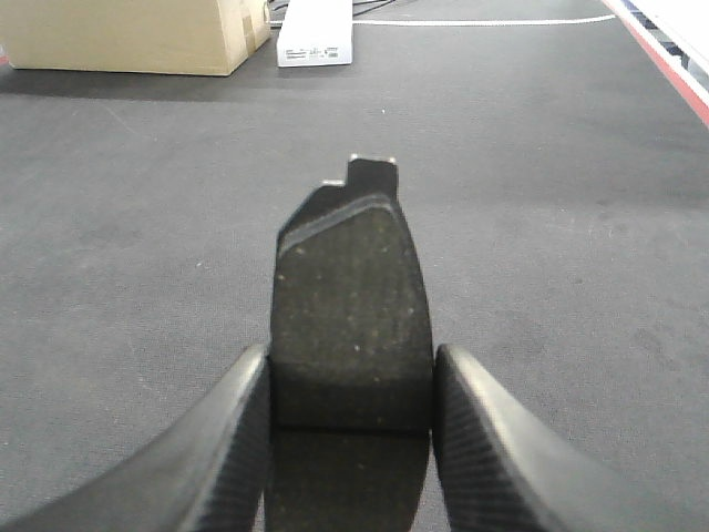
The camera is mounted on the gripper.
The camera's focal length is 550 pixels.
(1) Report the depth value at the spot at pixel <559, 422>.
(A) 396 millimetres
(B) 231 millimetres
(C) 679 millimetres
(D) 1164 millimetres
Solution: A
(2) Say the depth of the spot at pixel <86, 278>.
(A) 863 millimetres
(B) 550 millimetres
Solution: B
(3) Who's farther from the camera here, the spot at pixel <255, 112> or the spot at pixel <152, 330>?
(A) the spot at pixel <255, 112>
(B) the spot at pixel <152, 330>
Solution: A
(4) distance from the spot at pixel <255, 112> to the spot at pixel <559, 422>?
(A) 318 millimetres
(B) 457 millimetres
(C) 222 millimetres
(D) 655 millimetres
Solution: D
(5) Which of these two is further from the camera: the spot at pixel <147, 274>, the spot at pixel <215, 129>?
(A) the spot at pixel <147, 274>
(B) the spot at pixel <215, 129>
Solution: B
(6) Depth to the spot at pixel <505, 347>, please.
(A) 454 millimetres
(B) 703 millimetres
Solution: A
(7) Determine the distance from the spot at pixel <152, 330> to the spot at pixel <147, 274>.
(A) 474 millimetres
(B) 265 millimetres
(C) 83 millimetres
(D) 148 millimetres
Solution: C
